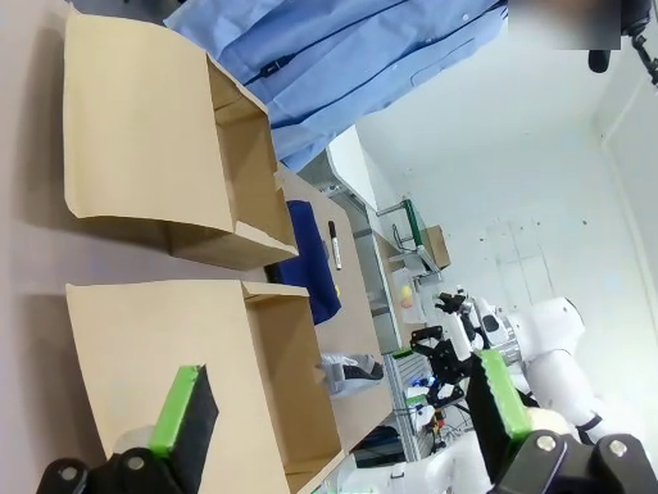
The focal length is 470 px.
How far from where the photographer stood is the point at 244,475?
372 mm

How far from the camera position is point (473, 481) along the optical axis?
90.8cm

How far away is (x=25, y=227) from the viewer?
312 mm

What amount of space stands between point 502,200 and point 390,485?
300.2 cm

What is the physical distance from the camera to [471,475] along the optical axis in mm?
917

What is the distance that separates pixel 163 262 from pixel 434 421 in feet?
7.092

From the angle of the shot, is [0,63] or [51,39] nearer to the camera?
[0,63]

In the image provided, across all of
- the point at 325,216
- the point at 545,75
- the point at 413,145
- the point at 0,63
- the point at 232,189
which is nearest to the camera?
the point at 0,63

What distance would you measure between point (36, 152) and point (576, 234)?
3727mm

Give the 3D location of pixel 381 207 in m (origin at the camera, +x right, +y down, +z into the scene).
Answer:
(0.251, -0.190, 2.207)

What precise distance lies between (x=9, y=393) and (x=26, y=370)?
24 millimetres

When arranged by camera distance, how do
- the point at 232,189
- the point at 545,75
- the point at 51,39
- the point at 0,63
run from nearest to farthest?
1. the point at 0,63
2. the point at 51,39
3. the point at 232,189
4. the point at 545,75

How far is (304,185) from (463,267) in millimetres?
2756

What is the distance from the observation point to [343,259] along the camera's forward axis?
1.155 m

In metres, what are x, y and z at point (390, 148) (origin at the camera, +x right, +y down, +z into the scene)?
(0.470, -0.754, 3.480)

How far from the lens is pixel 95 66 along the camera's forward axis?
370 millimetres

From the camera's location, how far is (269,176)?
65.4cm

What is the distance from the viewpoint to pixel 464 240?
3.578 m

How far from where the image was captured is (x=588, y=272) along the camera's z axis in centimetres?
323.8

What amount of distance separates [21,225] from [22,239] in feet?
0.038

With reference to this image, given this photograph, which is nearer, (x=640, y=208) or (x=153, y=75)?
(x=153, y=75)

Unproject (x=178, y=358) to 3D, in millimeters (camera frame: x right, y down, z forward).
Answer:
(-121, 90, 355)

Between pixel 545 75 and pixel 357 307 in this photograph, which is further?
pixel 545 75
